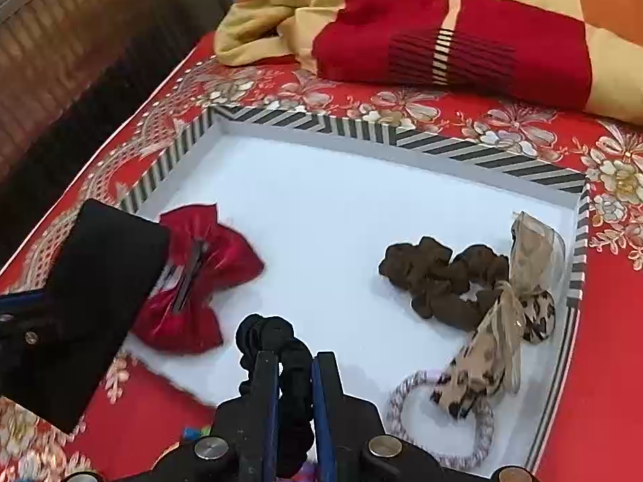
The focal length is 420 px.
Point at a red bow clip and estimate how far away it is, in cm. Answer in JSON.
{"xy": [211, 255], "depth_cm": 28.4}
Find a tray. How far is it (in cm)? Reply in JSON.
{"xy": [317, 191], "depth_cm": 32.4}
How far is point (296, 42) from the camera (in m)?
0.412
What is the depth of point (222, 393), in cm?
25.0
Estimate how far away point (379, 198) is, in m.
0.303
